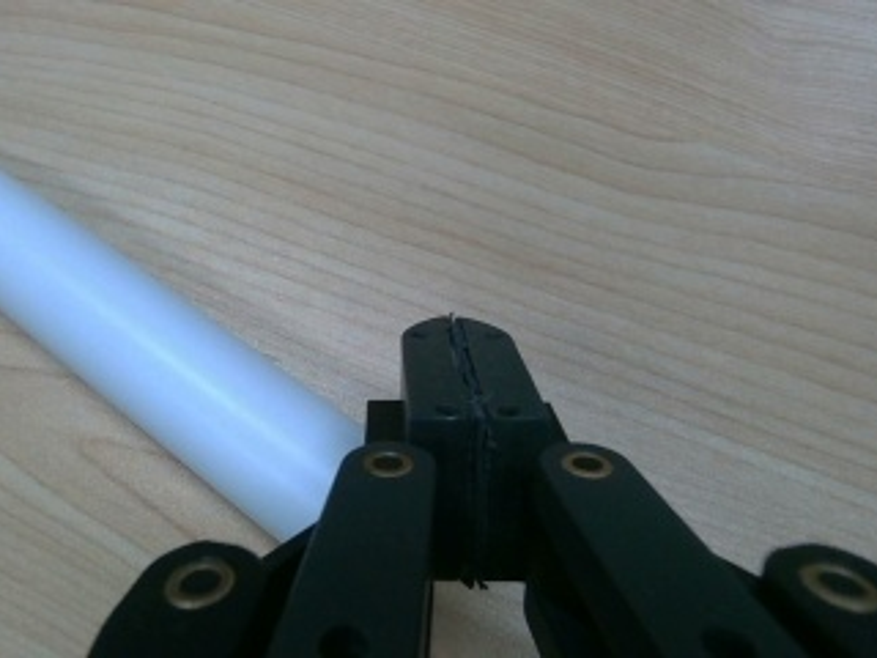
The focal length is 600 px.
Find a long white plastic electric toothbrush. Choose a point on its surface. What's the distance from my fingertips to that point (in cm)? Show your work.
Where the fingertips would meet: at (449, 363), depth ≈ 11.2 cm
Long white plastic electric toothbrush: at (250, 431), depth ≈ 9.3 cm
Forward = object depth − fingertip depth = 9.3 − 11.2 = -1.9 cm
Right of the fingertips ≈ -3.2 cm
Down from the fingertips ≈ 1.0 cm
Straight-line distance = √(forward² + right² + down²) = √((-1.9)² + (-3.2)² + 1.0²) = 3.9 cm
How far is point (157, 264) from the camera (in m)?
0.14
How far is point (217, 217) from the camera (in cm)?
14.9
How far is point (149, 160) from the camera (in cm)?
15.6
